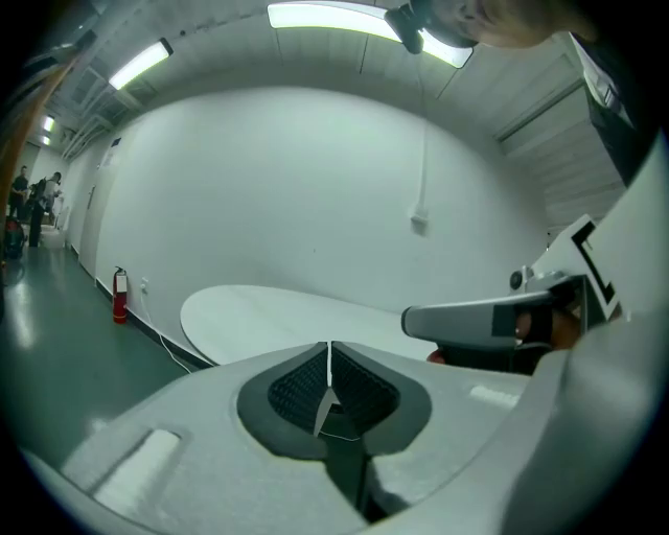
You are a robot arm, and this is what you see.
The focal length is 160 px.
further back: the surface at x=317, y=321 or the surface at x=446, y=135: The surface at x=446, y=135.
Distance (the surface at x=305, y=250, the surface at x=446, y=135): 139.2 centimeters.
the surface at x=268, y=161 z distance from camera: 80.1 centimeters.
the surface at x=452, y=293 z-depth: 87.4 centimeters.
